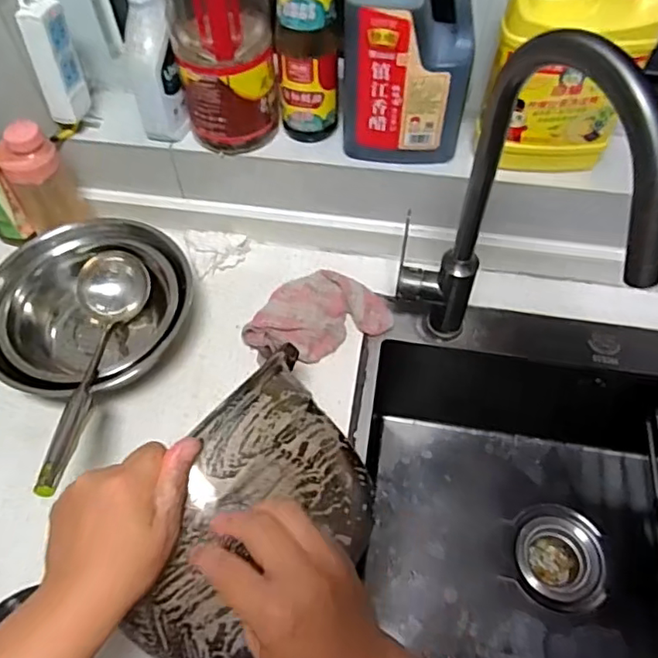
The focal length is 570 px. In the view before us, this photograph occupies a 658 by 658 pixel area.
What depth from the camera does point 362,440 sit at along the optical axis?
65.3 cm

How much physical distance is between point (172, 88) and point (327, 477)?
1.658 feet

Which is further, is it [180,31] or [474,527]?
[474,527]

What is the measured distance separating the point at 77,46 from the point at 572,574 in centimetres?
96.1

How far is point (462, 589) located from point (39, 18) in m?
0.838

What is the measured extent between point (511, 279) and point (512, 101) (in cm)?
35.7

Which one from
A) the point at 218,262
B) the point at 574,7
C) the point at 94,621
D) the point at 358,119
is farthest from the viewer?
the point at 218,262

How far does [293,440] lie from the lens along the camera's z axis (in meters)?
0.414

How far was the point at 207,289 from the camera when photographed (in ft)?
2.496

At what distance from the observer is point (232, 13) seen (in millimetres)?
591

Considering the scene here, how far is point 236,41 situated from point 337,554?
523 millimetres

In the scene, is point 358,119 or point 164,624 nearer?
point 164,624

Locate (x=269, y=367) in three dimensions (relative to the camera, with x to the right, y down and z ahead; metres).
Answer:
(-0.048, 0.031, 0.450)

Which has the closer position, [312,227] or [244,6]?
[244,6]

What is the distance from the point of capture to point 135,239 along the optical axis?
0.700m

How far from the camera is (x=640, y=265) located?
0.396 m

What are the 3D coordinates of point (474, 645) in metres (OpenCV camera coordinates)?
(0.177, 0.389, 0.708)

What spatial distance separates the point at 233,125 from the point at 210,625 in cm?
52.8

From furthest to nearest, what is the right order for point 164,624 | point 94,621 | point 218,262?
point 218,262
point 164,624
point 94,621

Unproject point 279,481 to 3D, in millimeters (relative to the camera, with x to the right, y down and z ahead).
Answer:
(-35, 105, 390)

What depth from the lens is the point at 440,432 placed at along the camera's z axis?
2.813 ft

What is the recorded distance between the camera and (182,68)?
2.081 feet

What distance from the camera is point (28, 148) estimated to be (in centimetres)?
64.6
